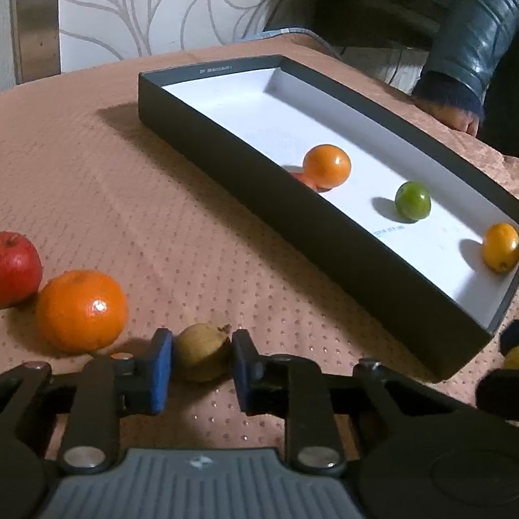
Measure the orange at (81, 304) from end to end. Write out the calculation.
Physical size ≈ 3.4 cm
Edges: (79, 270), (84, 353)
Size in the image = √((84 - 79)² + (353 - 270)²) = 83 px
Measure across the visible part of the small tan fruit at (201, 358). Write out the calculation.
Physical size ≈ 2.4 cm
Edges: (201, 323), (201, 382)
Size in the image = 382 - 323 = 59 px
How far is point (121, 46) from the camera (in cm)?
54.5
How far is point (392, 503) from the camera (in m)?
0.045
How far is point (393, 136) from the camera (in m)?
0.316
